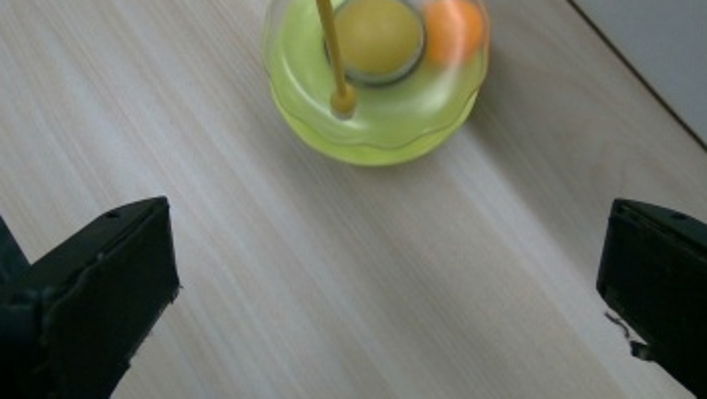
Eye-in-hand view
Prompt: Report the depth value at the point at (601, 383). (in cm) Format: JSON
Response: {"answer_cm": 19.4}

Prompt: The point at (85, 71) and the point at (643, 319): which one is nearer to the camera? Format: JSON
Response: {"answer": "point at (643, 319)"}

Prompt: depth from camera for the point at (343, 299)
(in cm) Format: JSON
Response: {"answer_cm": 20.3}

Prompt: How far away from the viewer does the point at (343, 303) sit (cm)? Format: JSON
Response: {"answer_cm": 20.2}

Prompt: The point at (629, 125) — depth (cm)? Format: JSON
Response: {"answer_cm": 20.4}

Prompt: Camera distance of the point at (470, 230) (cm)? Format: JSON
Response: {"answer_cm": 20.3}

